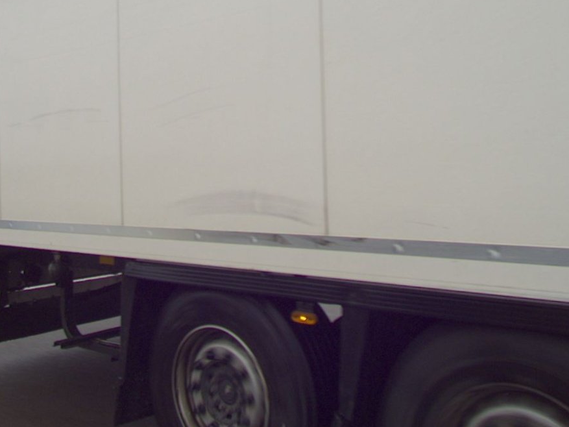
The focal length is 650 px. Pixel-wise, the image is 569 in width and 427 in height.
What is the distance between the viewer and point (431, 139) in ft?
6.98

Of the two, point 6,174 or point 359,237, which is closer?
point 359,237

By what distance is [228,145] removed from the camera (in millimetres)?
2621

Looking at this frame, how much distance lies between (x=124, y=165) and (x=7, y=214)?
111cm

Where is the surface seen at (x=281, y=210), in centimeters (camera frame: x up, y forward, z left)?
(1, 252, 1)

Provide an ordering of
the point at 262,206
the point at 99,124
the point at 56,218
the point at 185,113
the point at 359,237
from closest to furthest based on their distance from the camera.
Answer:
the point at 359,237, the point at 262,206, the point at 185,113, the point at 99,124, the point at 56,218

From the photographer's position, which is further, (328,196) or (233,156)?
(233,156)

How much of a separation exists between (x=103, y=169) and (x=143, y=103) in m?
0.45

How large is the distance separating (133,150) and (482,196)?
167 cm

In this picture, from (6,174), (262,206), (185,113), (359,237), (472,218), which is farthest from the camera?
(6,174)

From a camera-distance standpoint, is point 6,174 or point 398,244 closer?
point 398,244

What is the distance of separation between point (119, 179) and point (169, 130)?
0.47 m

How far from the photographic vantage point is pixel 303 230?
245cm

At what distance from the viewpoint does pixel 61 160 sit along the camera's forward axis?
3.42 metres

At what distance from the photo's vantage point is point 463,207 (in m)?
2.07

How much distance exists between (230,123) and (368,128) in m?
0.68

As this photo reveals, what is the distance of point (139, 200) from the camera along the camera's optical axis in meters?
3.03

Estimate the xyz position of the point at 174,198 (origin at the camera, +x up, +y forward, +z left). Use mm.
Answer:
(62, 2884, 495)

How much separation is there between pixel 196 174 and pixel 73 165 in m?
0.92

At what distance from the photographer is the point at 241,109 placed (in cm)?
257

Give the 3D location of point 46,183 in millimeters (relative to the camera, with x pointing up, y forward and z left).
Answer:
(161, 3513, 1320)

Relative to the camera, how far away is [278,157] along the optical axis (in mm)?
2491

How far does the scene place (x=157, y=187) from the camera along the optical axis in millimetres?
2939
